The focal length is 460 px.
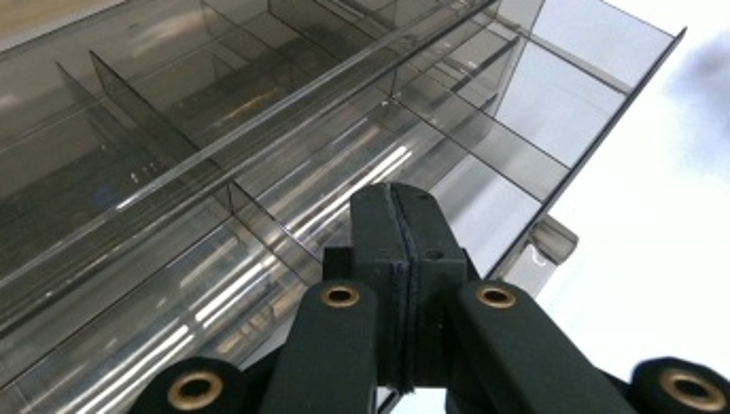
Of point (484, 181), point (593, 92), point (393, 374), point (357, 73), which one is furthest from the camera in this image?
point (593, 92)

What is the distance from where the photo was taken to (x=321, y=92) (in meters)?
0.116

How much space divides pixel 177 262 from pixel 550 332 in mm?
169

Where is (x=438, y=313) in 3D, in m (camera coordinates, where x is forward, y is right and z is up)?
(0.083, 0.013, -0.019)

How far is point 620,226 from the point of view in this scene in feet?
0.784

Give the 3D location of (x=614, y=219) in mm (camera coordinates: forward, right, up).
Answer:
(241, 128, -6)

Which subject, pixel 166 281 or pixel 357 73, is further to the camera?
pixel 166 281

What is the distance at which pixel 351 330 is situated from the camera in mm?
65

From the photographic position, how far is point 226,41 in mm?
219

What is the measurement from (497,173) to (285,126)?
0.562 ft

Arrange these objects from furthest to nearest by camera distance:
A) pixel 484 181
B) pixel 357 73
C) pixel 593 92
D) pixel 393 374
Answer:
pixel 593 92 → pixel 484 181 → pixel 357 73 → pixel 393 374

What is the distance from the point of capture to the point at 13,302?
2.97 inches

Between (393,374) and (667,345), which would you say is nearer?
(393,374)

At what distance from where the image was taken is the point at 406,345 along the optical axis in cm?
8.4

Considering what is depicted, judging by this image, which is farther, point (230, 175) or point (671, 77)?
point (671, 77)

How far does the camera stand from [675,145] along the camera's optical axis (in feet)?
0.909

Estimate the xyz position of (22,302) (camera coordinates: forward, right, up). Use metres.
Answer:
(0.075, -0.058, -0.016)

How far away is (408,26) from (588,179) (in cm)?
16.6

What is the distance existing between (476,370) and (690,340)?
7.60 inches

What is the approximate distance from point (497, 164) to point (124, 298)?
19.4 centimetres

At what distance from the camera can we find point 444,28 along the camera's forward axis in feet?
0.453

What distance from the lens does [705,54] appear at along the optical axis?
0.334 m

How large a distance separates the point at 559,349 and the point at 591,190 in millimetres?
214
